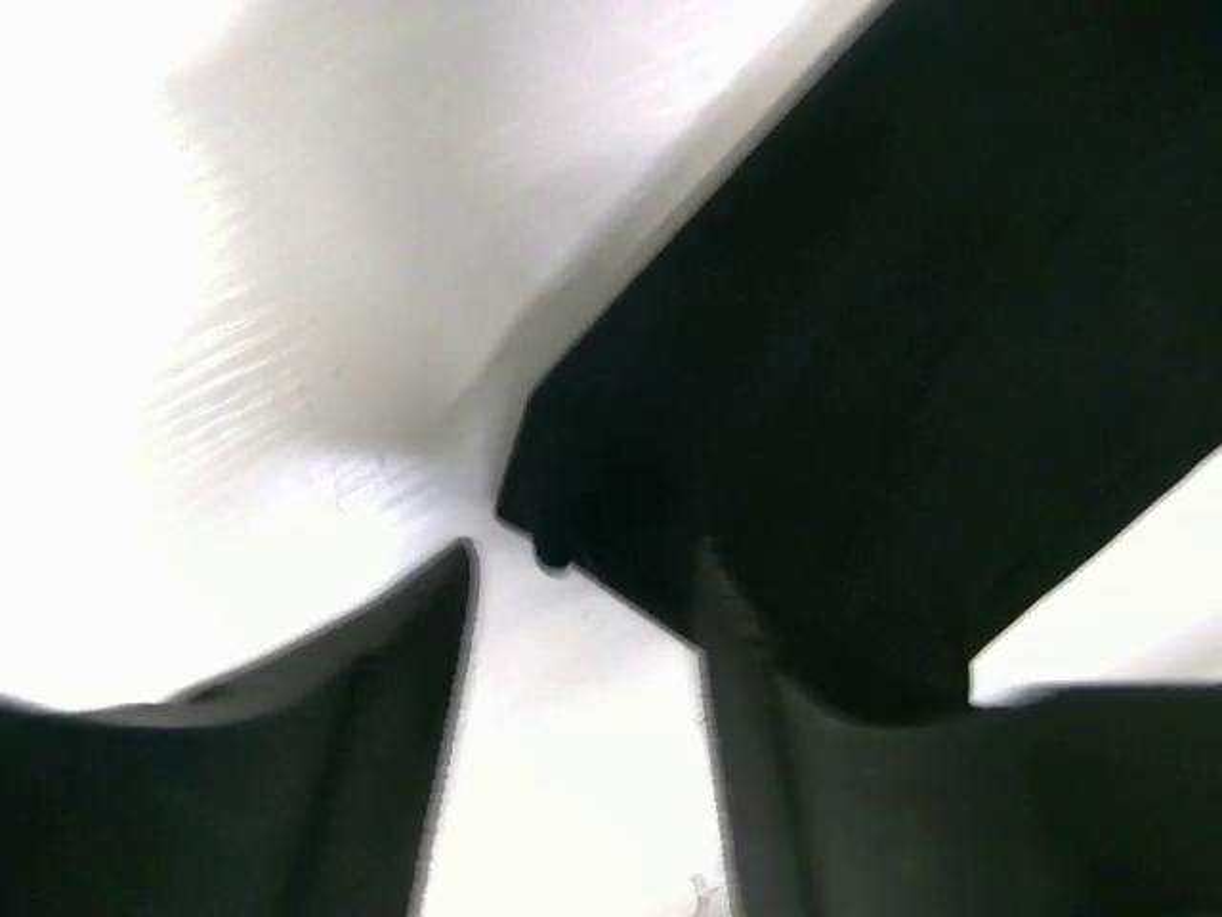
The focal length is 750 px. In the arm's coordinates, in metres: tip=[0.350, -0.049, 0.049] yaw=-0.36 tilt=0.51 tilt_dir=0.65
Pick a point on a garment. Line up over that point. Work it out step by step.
Garment: pixel (919, 362)
Spot straight below the gripper: (550, 487)
Offset right in the picture ≈ 0.092 m
Offset up in the picture ≈ 0.023 m
Picture right, in the arm's axes = (cos(yaw), sin(yaw)) = (cos(-0.36), sin(-0.36)) = (0.936, -0.352)
Picture up, in the arm's axes = (-sin(yaw), cos(yaw)) = (0.352, 0.936)
Move = offset right · picture right + offset up · picture up = 0.092 · (0.936, -0.352) + 0.023 · (0.352, 0.936) = (0.094, -0.011) m
Target = tip + move = (0.350, -0.049) + (0.094, -0.011) = (0.444, -0.060) m
Distance to move = √(0.094² + (-0.011)²) = 0.095 m
Lined up before the move (within 0.02 m)? 0.095 ≥ 0.02, so no
